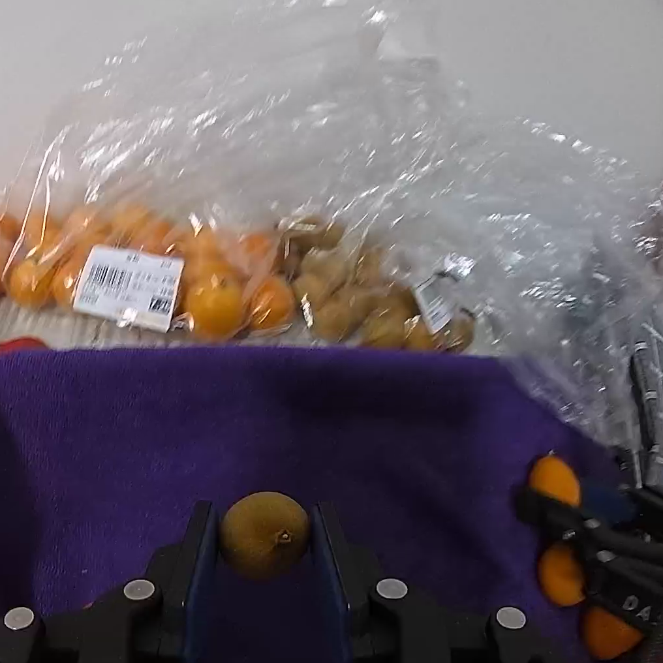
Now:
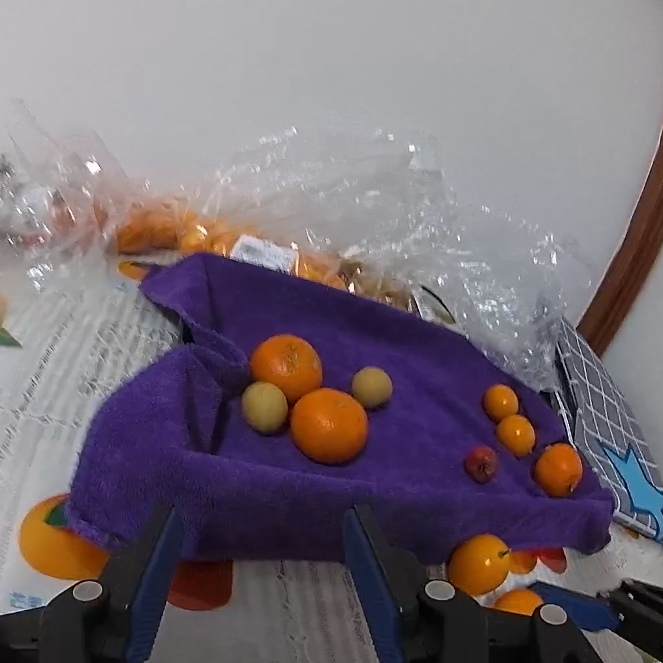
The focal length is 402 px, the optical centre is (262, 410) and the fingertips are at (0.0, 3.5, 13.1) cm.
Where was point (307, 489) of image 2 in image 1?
out of view
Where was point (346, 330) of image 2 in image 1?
[282, 416]
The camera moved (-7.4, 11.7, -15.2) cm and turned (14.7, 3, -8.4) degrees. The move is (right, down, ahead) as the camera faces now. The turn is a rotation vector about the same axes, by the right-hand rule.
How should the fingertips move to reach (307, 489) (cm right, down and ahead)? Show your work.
In image 1: out of view, so can't triangulate
Depth by eye ≈ 14.6 cm
Right of the camera = (x − centre x) × depth / focal length = (307 − 262) × 14.6 / 402 = 1.6 cm
Down from the camera = (y − centre y) × depth / focal length = (489 − 410) × 14.6 / 402 = 2.9 cm
From the fingertips = (right, down, depth) − fingertips = (1.6, 2.9, 14.6) − (0.0, 3.5, 13.1) = (1.6, -0.6, 1.5) cm
Is that point where the fingertips would close? no
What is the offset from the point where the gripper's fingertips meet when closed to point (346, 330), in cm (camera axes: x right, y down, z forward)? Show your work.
In image 1: (282, 416)
Lens distortion: small
Without the rotation = (282, 416) rotated by (-14.7, -3, 8.4) degrees = (252, 523)
Parallax in y = 523 − 330 = 193 px
Pixels from centre = 523 − 410 = 113 px
Depth = (focal length × move down − pixels from centre × move ahead) / parallax = (402 × 11.7 − 113 × (-15.2)) / 193 = (4703.4 − (-1717.6)) / 193 = 6421 / 193 = 33.3 cm
Right of the camera ≈ 7.2 cm
Down from the camera ≈ -6.8 cm
From the fingertips = (right, down, depth) − fingertips = (7.2, -6.8, 33.3) − (0.0, 3.5, 13.1) = (7.2, -10.3, 20.2) cm
Is that point where the fingertips would close? no
